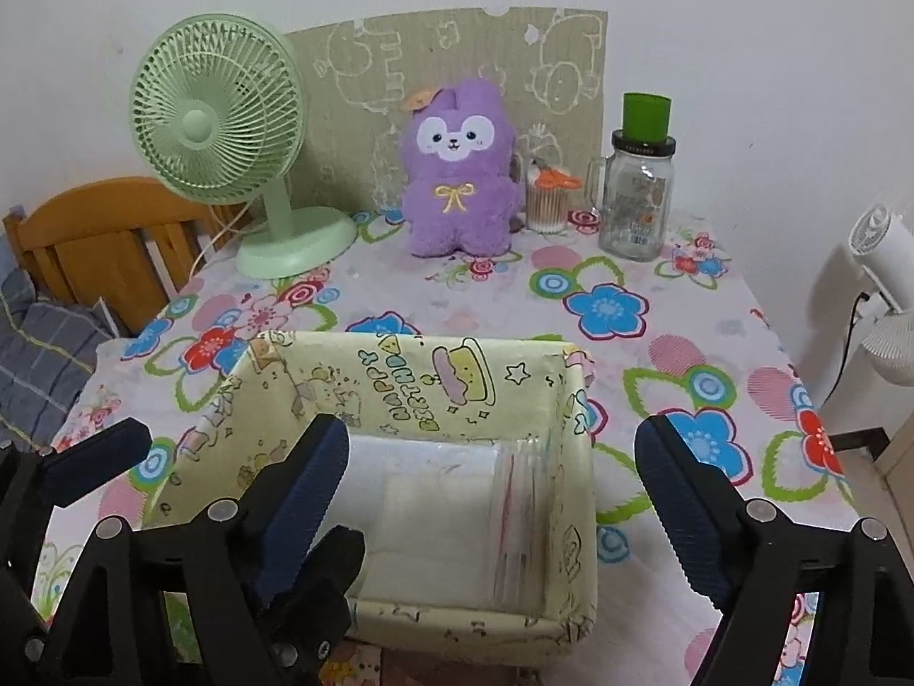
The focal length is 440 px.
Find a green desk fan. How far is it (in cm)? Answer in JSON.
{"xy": [216, 90], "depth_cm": 31.8}
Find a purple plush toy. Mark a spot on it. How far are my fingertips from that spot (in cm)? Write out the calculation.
Where the fingertips would meet: pixel (493, 425), depth ≈ 12.9 cm
Purple plush toy: pixel (456, 147), depth ≈ 47.3 cm
Ahead = object depth - fingertip depth = 47.3 - 12.9 = 34.4 cm
Right of the fingertips ≈ -3.9 cm
Down from the fingertips ≈ -21.6 cm
Straight-line distance = √(ahead² + right² + down²) = √(34.4² + (-3.9)² + (-21.6)²) = 40.8 cm
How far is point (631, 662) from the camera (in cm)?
16.6
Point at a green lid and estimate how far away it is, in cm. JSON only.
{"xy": [644, 112], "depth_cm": 40.0}
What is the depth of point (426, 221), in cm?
48.6
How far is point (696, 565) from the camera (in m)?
0.07
